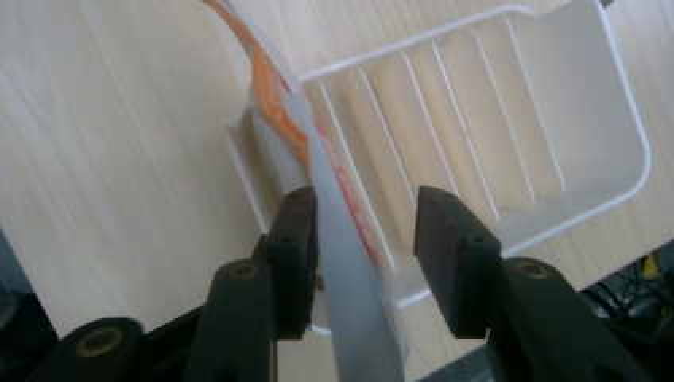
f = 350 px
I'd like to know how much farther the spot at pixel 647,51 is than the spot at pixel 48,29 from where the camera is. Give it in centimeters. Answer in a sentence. The additional distance from the camera to the spot at pixel 647,51, beyond the spot at pixel 48,29, is 7.5 cm.
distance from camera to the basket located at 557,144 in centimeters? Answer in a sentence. Along the camera's viewing axis, the basket located at 557,144 is 24.5 cm out.
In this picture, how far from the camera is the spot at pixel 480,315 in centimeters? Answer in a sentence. The image puts the spot at pixel 480,315 at a depth of 7.5 cm.
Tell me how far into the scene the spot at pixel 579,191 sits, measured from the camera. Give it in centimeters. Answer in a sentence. The estimated depth of the spot at pixel 579,191 from the camera is 22.0 cm.
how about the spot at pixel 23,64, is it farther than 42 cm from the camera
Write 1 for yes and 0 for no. 0
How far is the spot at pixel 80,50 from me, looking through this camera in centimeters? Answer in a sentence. Relative to the camera, the spot at pixel 80,50 sits at a depth of 24.4 cm.
